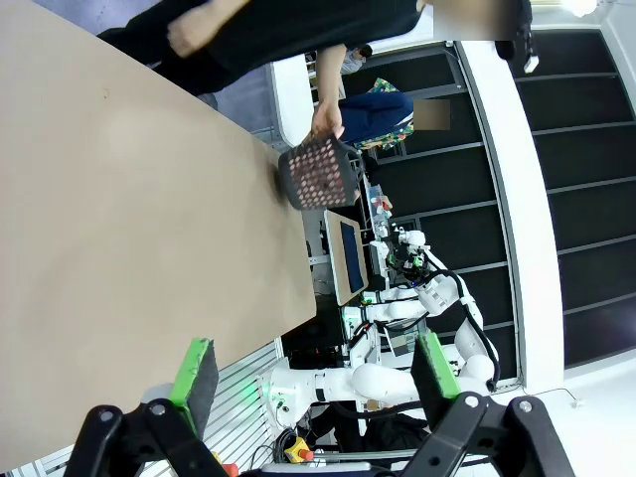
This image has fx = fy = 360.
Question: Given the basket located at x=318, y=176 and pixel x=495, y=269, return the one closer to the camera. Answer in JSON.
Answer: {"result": "basket located at x=318, y=176"}

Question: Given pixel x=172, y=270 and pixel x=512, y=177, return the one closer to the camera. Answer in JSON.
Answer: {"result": "pixel x=172, y=270"}

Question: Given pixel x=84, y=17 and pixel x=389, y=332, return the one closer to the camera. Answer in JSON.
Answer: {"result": "pixel x=84, y=17"}

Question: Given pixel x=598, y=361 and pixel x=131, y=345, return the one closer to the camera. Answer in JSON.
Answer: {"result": "pixel x=131, y=345"}

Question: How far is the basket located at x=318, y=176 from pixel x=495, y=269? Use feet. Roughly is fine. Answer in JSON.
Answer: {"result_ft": 14}

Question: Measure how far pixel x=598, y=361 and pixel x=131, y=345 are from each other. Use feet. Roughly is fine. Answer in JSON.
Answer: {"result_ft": 18}

